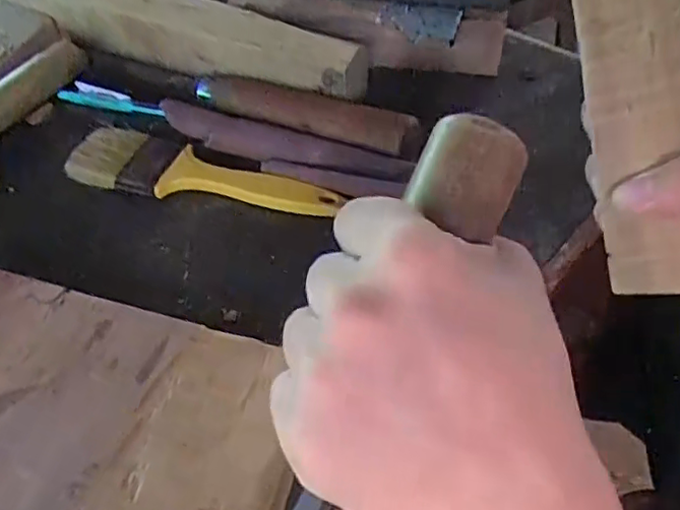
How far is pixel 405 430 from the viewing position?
0.170 m

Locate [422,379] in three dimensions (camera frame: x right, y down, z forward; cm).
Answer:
(2.2, 3.3, 16.9)

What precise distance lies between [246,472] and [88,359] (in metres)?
0.094

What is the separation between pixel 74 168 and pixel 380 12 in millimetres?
217

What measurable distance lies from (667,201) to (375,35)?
23.7 centimetres

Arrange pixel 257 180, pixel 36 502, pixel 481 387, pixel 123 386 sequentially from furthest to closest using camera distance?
1. pixel 257 180
2. pixel 123 386
3. pixel 36 502
4. pixel 481 387

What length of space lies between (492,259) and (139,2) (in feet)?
1.082

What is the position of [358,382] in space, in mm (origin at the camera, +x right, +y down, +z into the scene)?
(5, 33, 166)

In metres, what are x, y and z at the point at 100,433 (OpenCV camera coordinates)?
(-0.100, 0.075, 0.268)

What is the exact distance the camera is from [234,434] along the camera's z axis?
0.857ft

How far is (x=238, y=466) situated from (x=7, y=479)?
9.4cm

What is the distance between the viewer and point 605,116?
0.278 metres

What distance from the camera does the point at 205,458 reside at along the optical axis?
25.6 cm

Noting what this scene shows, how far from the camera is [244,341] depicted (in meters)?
0.295

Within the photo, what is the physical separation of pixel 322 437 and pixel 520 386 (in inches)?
2.24

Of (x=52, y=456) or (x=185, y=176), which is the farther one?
(x=185, y=176)

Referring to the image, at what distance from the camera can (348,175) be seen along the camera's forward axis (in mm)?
368

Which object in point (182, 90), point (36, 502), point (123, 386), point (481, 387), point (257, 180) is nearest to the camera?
point (481, 387)

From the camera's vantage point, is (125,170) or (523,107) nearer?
(125,170)

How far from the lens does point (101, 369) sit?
286mm

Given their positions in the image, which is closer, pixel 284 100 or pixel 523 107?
pixel 284 100

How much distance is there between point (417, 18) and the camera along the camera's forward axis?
414 mm

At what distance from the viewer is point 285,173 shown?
37.5 cm
